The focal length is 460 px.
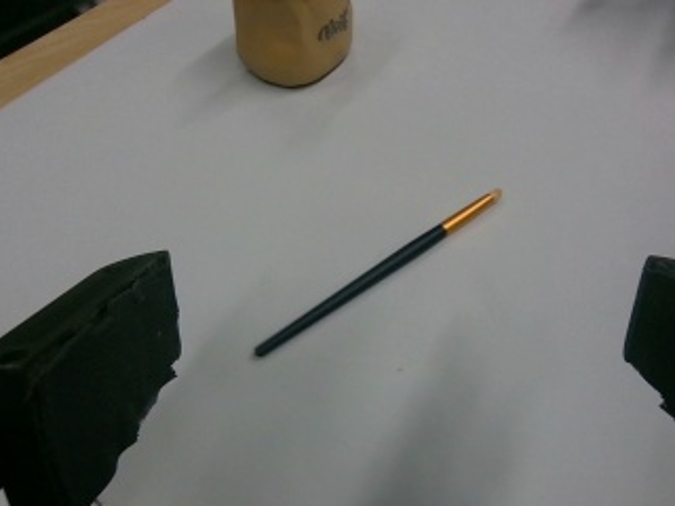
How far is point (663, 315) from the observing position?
0.250 feet

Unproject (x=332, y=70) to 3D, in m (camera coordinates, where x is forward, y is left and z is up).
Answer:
(0.330, 0.004, 0.131)

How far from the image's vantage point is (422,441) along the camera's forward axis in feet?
0.576

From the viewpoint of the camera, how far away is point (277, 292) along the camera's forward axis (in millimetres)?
220

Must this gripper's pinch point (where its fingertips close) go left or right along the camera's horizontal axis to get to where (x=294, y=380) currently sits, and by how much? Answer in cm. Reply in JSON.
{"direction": "left", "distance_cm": 3.3}

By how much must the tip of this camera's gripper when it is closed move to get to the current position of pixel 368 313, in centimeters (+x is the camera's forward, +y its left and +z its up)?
(9.7, 0.1, -2.0)

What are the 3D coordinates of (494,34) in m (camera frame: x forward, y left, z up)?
(0.350, -0.122, 0.170)

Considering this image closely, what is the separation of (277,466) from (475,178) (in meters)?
0.181

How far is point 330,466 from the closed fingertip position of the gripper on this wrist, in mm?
96

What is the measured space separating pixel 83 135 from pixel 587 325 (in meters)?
0.312

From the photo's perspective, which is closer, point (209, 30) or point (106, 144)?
point (106, 144)

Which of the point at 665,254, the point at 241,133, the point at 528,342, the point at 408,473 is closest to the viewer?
the point at 408,473

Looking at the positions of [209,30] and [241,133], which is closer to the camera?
[241,133]

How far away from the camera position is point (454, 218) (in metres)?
0.234

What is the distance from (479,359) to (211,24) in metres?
0.340

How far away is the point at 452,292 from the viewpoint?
0.705 feet

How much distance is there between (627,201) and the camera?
242 mm

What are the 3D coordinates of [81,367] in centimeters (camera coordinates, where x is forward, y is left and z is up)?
(6.5, 3.5, -1.6)

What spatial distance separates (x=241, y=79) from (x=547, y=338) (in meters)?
0.264

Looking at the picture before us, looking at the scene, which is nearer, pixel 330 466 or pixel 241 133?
pixel 330 466

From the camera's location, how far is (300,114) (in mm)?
301

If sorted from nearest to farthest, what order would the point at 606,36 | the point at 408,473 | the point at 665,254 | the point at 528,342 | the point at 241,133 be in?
the point at 408,473 < the point at 528,342 < the point at 665,254 < the point at 241,133 < the point at 606,36

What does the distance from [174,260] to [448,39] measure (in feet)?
0.866

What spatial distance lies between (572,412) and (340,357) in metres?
0.097

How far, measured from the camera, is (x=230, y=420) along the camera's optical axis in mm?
185

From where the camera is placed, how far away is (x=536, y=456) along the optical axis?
170 mm

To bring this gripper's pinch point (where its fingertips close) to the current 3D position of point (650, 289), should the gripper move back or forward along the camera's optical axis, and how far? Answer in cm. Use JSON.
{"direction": "back", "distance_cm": 3.4}
